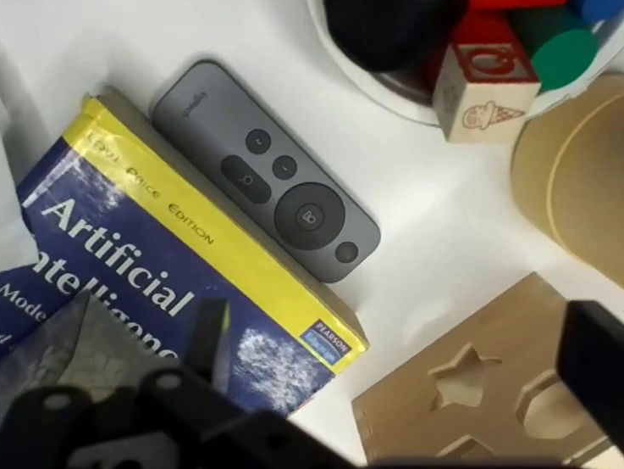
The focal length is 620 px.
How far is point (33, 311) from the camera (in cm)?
30.9
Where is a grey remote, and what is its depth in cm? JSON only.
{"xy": [209, 119], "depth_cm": 31.6}
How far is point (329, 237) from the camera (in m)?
0.34
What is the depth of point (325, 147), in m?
0.33
